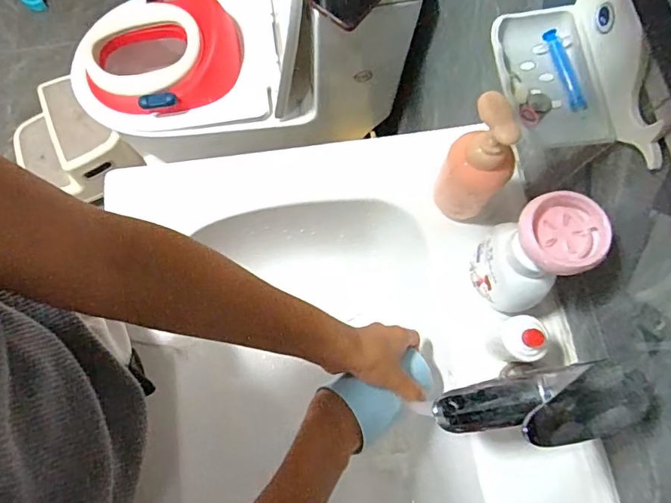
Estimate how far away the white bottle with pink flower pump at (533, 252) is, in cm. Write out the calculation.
Endpoints: (476, 291), (602, 208)
Real size: about 13.7 cm
Size in pixels = sqrt((602 - 476)^2 + (291 - 208)^2) = 151 px
Focal length: about 490 px
Depth = focal length * real size / size in pixels = 490 * 13.7 / 151 = 44.5 cm
